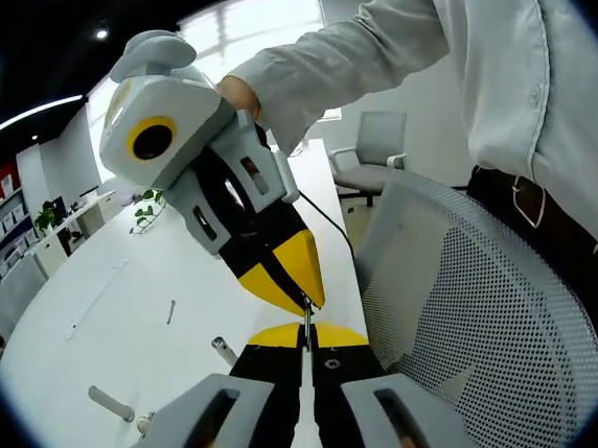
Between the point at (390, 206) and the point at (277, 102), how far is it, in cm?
Approx. 20.6 cm
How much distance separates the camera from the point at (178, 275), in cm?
Approx. 38.7 cm
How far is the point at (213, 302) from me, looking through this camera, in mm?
Approx. 312 mm
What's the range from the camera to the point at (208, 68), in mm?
Approx. 1928 mm
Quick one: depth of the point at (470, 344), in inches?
Approx. 4.9 in
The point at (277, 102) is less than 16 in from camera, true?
Yes
